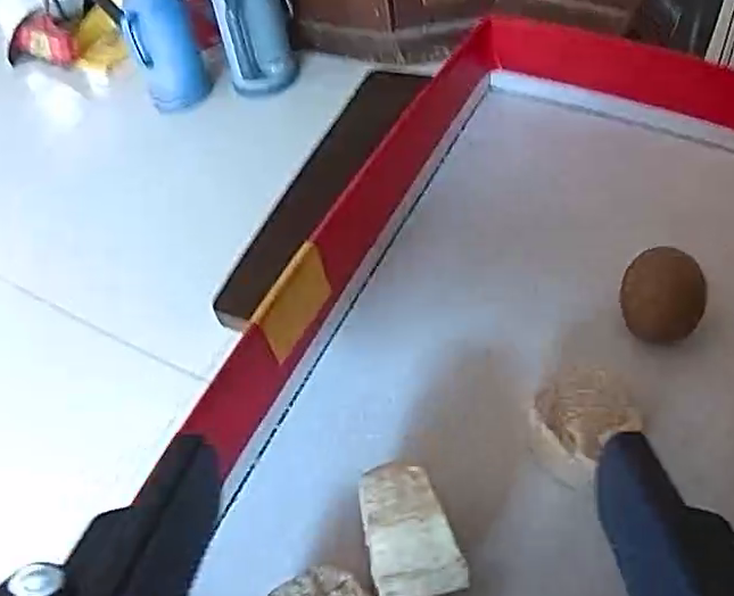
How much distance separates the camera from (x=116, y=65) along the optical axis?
1766 mm

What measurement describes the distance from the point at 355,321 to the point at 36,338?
1189 millimetres

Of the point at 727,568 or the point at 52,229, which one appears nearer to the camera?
the point at 727,568

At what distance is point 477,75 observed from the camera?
0.22 meters

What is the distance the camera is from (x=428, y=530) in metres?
0.12

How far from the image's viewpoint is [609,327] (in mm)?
167

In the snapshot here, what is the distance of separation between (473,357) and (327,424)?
3.9 centimetres

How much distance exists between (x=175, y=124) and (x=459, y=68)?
145.2 cm

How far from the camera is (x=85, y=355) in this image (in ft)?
3.80

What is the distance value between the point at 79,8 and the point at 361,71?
0.95m

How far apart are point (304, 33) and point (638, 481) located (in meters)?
1.64

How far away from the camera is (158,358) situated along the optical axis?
3.729ft

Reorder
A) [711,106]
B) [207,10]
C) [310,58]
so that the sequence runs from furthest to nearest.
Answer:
[310,58], [207,10], [711,106]

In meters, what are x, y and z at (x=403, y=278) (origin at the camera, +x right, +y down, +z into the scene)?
(0.010, -0.005, 0.185)

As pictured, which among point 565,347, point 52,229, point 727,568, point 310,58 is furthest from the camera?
point 310,58

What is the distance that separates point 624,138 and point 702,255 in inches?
2.05

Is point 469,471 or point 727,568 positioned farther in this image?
point 469,471

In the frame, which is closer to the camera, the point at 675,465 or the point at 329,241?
the point at 675,465

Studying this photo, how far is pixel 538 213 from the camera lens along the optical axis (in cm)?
19.4

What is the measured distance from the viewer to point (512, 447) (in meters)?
0.15

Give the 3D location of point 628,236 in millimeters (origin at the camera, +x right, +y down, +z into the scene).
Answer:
(73, -17, 185)

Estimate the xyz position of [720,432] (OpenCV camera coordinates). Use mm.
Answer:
(81, 32, 144)

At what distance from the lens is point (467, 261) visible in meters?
0.19
